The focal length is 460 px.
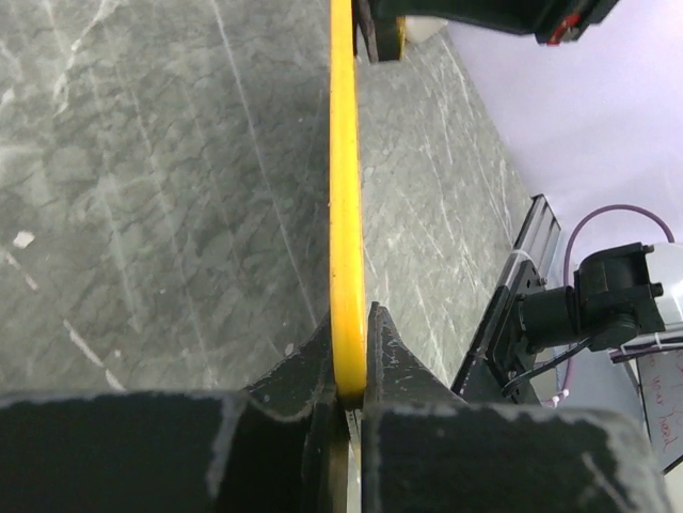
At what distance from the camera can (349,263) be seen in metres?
0.086

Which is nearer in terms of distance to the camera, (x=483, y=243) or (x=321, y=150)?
(x=321, y=150)

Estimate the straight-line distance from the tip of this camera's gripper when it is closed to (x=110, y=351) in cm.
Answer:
12.9

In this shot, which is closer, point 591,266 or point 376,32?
point 376,32

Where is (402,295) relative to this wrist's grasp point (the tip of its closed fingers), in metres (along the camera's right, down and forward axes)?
(0.043, 0.014, 0.229)

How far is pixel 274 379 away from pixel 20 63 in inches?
8.66

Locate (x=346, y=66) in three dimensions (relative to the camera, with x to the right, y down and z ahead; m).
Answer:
(0.001, -0.045, 0.110)

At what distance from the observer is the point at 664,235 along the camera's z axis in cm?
65.4

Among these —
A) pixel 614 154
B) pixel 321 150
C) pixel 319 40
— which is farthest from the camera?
pixel 614 154

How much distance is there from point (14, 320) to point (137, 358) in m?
0.050

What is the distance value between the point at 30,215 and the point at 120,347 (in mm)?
67

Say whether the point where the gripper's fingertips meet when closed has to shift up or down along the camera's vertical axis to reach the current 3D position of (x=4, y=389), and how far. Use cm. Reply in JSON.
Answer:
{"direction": "down", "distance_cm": 3.2}

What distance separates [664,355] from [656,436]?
0.473ft

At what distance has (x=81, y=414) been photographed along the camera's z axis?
0.115ft

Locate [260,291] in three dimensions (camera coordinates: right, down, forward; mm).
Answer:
(-47, 21, 279)

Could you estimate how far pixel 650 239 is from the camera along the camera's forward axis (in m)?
0.669

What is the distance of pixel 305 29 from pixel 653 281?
377mm

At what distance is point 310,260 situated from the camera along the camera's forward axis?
1.031 ft

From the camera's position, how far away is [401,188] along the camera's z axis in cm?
42.3

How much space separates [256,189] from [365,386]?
0.234m

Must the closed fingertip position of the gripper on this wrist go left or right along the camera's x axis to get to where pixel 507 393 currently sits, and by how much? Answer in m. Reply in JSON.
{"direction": "right", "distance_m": 0.157}

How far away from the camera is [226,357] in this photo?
251 millimetres

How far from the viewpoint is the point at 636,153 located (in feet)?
2.026

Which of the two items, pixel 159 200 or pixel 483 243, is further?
pixel 483 243

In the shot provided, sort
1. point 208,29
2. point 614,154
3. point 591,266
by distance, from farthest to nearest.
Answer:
point 614,154 → point 591,266 → point 208,29

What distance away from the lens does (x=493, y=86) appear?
661 millimetres

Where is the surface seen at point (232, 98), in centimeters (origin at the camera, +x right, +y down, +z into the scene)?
(-7.0, -10.2, 30.7)
